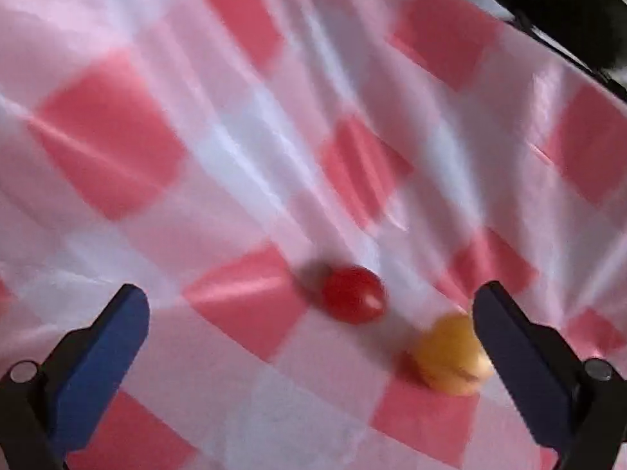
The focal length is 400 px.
the cherry tomato at (351, 292) width across (millimetres): 34
